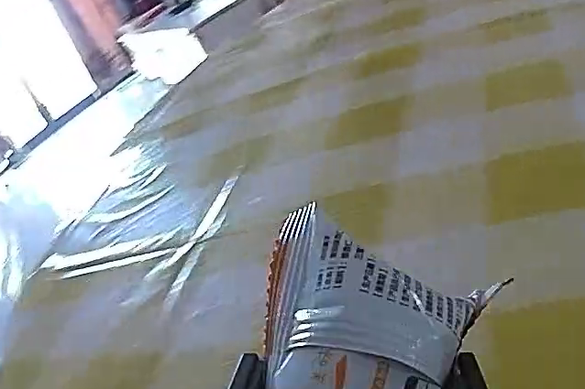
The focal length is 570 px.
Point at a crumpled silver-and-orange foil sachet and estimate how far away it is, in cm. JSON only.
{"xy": [369, 365], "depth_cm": 9.9}
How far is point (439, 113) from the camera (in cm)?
37.7
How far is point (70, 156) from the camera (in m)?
3.839
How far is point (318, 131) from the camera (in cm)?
42.7
